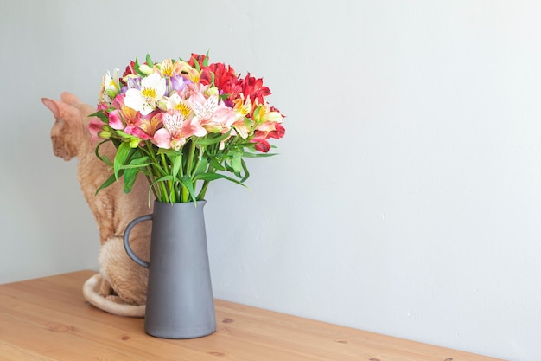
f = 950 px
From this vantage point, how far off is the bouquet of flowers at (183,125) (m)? Estimated at 1.393 meters.
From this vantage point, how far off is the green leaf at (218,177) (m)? Depth: 1.477 meters.
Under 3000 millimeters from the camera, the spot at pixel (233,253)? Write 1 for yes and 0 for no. 1
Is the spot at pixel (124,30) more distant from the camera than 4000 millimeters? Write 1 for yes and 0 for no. 0
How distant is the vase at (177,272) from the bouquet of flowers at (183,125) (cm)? That's roughly 24.2 centimeters.
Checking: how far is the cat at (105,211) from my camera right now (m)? 1.653 meters or so.
